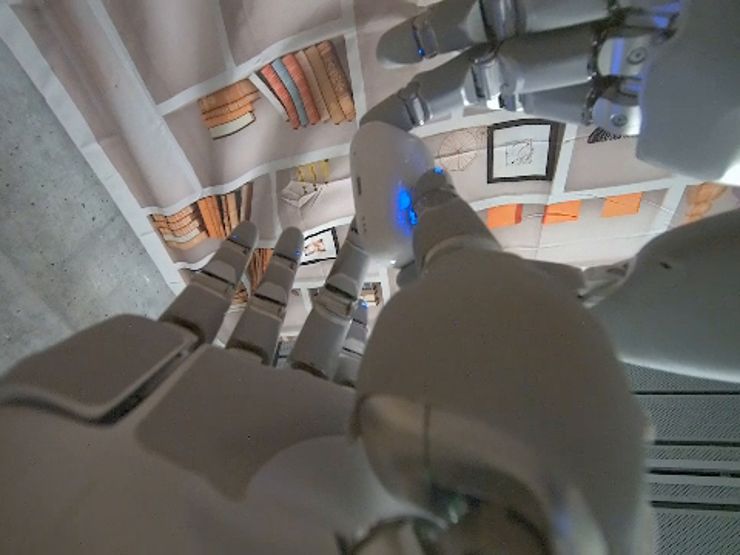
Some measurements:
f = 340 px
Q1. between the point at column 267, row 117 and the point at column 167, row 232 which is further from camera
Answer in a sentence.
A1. The point at column 167, row 232 is farther.

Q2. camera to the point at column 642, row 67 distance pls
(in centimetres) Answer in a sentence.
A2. It's 12.2 centimeters away.

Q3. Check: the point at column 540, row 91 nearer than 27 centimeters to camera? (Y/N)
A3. Y.

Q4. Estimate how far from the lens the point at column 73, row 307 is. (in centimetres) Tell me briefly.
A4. 64.6 centimeters or so.

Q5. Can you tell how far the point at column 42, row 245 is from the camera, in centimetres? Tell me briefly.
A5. 58.9 centimeters.

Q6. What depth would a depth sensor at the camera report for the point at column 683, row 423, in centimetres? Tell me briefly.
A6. Estimated at 146.3 centimeters.

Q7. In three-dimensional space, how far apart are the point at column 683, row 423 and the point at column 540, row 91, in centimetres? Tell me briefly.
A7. roughly 183.6 centimeters

